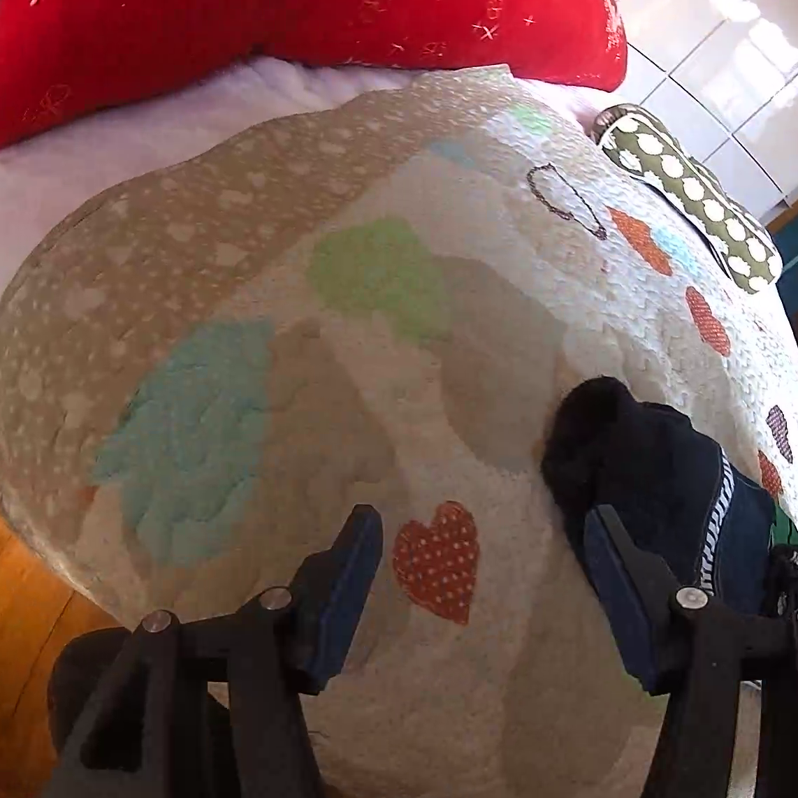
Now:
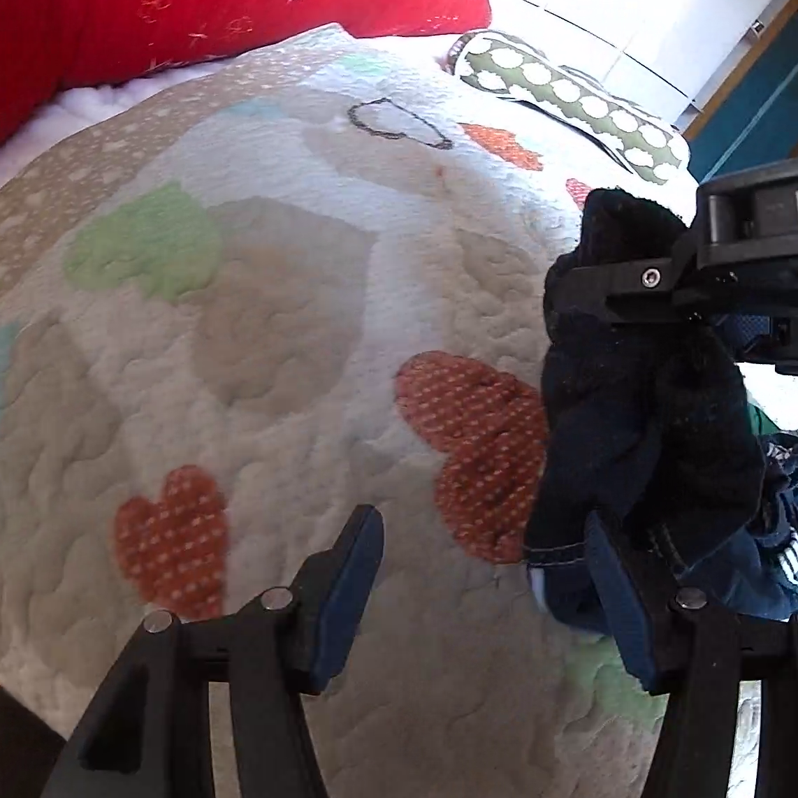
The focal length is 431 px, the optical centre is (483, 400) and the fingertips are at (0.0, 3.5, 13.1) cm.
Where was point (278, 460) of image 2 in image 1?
[512, 506]
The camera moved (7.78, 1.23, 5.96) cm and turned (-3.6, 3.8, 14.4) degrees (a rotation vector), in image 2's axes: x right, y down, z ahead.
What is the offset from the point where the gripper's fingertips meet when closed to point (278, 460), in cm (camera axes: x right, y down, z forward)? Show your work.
In image 1: (512, 506)
Lens distortion: too large to triangulate
Depth ≈ 13.0 cm
Right of the camera ≈ -6.8 cm
Down from the camera ≈ 2.0 cm
From the fingertips = (right, down, depth) - fingertips = (-6.8, 2.0, 13.0) - (0.0, 3.5, 13.1) = (-6.8, -1.5, -0.1) cm
Between the fingers? no
